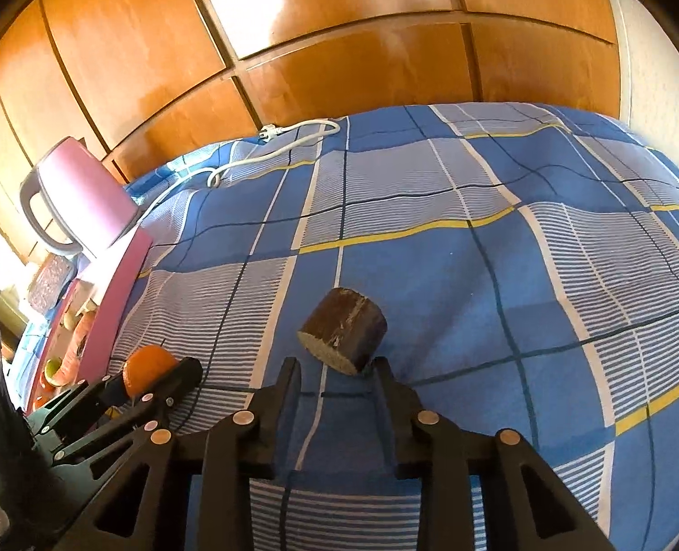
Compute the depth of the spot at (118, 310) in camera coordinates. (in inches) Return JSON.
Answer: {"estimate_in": 8.5}
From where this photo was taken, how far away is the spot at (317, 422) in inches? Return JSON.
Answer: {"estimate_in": 4.5}
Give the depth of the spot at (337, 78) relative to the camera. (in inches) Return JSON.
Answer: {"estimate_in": 14.7}
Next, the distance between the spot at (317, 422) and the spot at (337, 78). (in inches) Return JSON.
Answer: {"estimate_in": 18.5}
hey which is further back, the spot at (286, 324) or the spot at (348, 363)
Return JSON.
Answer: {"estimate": "spot at (286, 324)"}
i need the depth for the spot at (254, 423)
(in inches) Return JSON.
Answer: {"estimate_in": 2.8}
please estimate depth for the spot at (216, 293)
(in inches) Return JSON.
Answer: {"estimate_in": 8.0}
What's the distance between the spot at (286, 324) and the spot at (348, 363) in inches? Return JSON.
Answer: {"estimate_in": 2.5}
